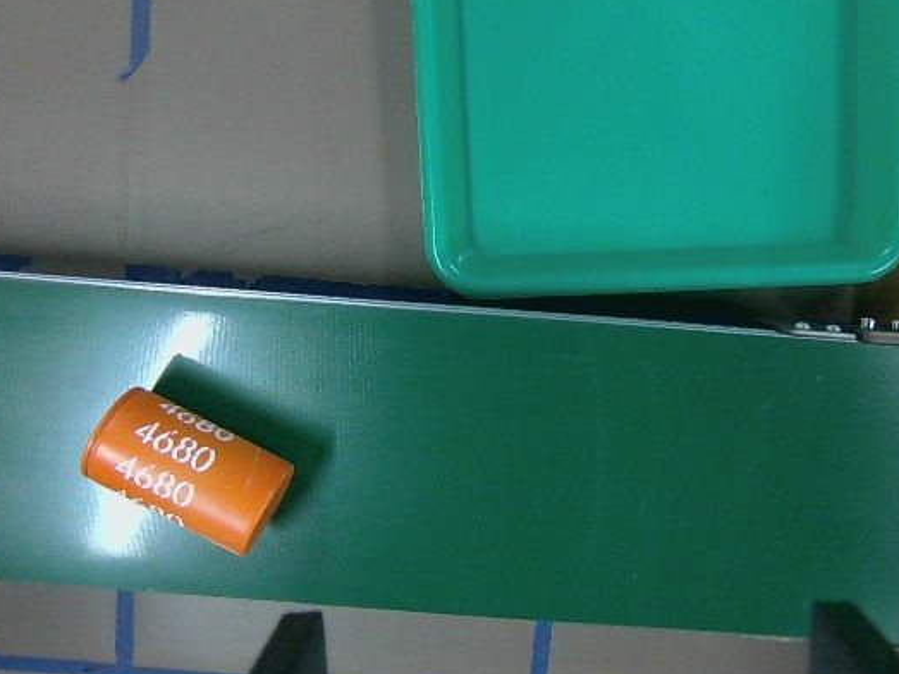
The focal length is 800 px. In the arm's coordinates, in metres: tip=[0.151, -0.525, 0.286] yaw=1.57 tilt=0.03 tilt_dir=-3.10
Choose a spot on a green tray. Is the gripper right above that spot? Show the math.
Green tray: pixel (666, 105)
Where the gripper would land: (531, 421)
Gap right in the picture ≈ 0.076 m
Gap up in the picture ≈ 0.157 m
Picture right, in the arm's axes = (cos(yaw), sin(yaw)) = (cos(1.57), sin(1.57)) = (0.001, 1.000)
Picture up, in the arm's axes = (-sin(yaw), cos(yaw)) = (-1.000, 0.001)
Move = gap right × picture right + gap up × picture up = 0.076 × (0.001, 1.000) + 0.157 × (-1.000, 0.001) = (-0.157, 0.076) m
Target = tip + move = (0.151, -0.525) + (-0.157, 0.076) = (-0.006, -0.449) m
Distance to move = √((-0.157)² + 0.076²) = 0.174 m
Lined up (within 0.02 m)? 0.174 ≥ 0.02, so no
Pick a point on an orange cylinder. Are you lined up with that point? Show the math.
Orange cylinder: pixel (159, 453)
Where the gripper would land: (531, 421)
Gap right in the picture ≈ -0.167 m
Gap up in the picture ≈ -0.006 m
Picture right, in the arm's axes = (cos(yaw), sin(yaw)) = (cos(1.57), sin(1.57)) = (0.001, 1.000)
Picture up, in the arm's axes = (-sin(yaw), cos(yaw)) = (-1.000, 0.001)
Move = gap right × picture right + gap up × picture up = -0.167 × (0.001, 1.000) + (-0.006) × (-1.000, 0.001) = (0.006, -0.167) m
Target = tip + move = (0.151, -0.525) + (0.006, -0.167) = (0.157, -0.692) m
Distance to move = √(0.006² + (-0.167)²) = 0.167 m
Lined up (within 0.02 m)? 0.167 ≥ 0.02, so no
